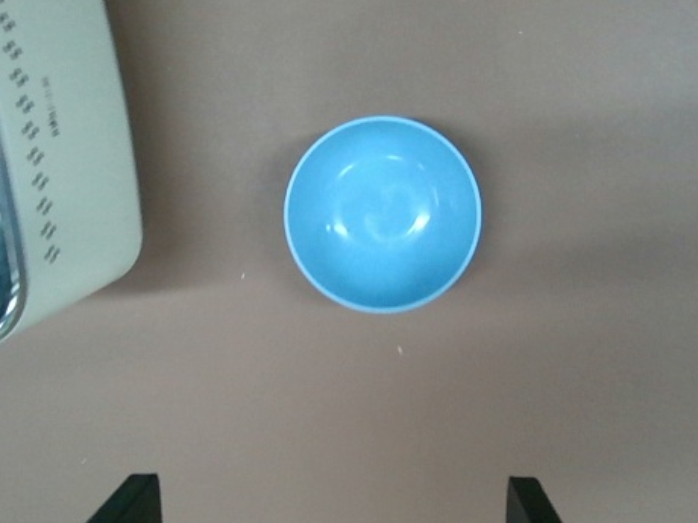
(1) Can I get the width of the blue bowl, in inches?
Solution: 5.3 in
(2) Report the depth value at the blue bowl. In inches, please.
Solution: 17.0 in
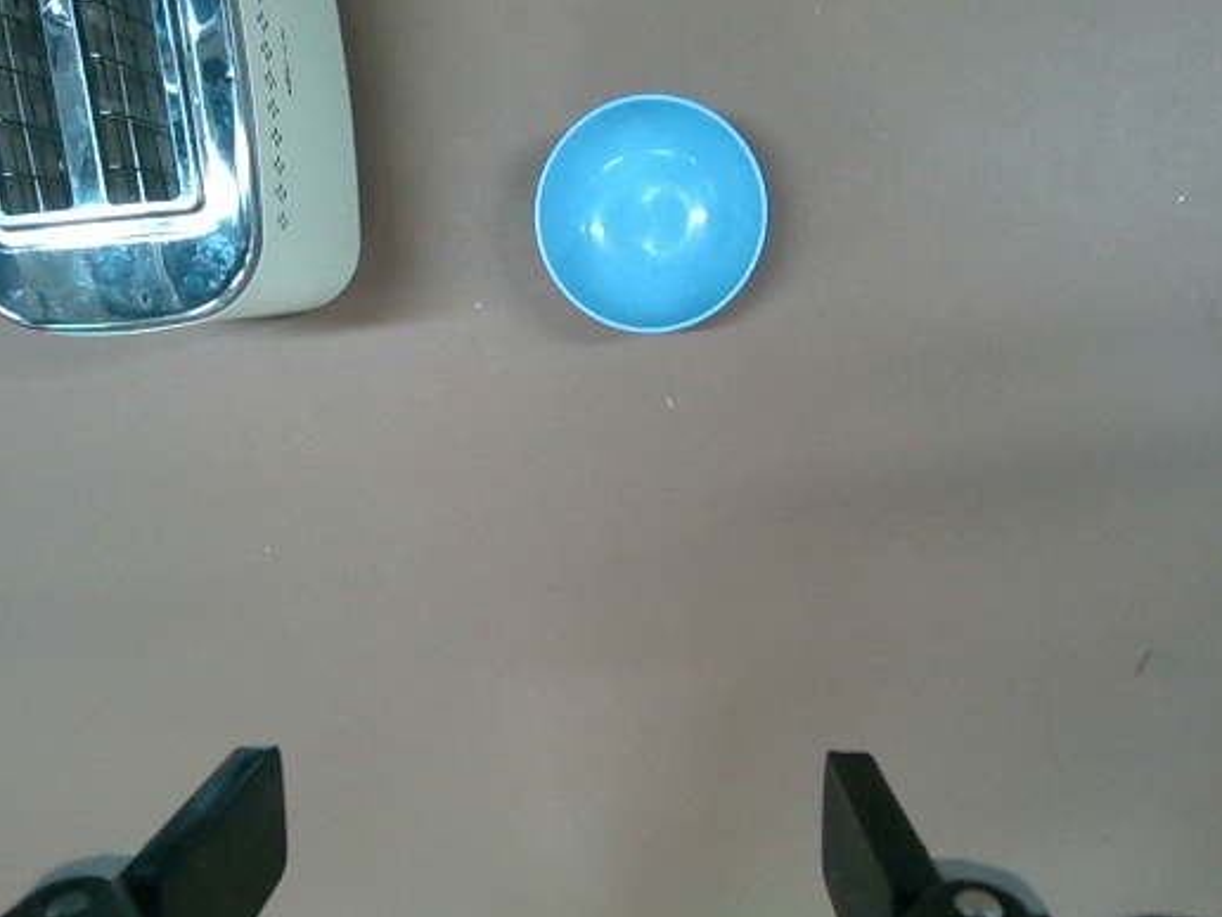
(3) Report the depth value at the blue bowl. In inches, please.
Solution: 22.2 in
